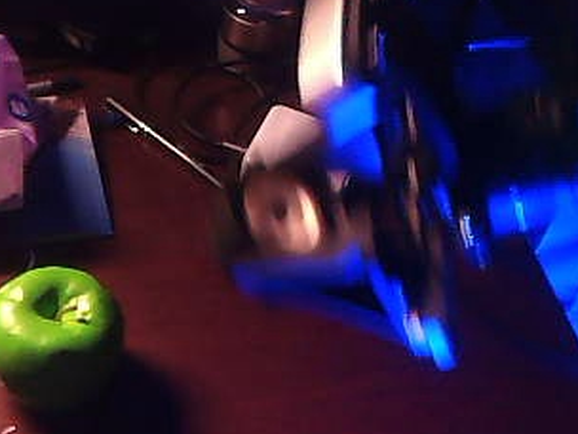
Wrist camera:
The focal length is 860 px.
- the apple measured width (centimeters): 7.6
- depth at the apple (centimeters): 47.0
